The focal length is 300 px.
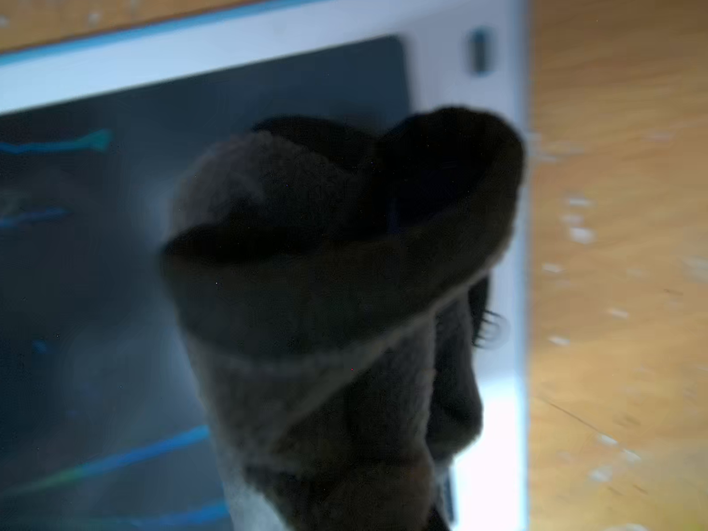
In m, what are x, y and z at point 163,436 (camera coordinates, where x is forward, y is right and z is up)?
(0.106, -0.067, -0.057)

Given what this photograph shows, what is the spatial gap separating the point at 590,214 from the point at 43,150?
161mm

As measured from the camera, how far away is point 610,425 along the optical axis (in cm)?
11.6

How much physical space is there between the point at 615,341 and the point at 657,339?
0.62 inches

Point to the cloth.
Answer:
[337, 298]

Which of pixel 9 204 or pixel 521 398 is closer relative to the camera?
pixel 9 204

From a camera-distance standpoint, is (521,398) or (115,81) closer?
(115,81)

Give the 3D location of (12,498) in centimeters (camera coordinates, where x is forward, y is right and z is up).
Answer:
(11.1, -12.6, -8.0)

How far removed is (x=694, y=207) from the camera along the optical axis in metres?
0.094

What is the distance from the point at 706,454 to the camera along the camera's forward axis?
0.400 ft

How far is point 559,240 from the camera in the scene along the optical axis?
0.096 metres

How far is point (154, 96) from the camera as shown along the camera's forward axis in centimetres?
7.9

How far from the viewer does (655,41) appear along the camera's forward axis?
0.081 metres

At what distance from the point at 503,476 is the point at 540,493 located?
0.020 m

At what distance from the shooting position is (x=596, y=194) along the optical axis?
0.092m

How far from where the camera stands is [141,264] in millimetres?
90

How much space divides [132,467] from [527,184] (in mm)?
163

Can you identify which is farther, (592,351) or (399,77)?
(592,351)
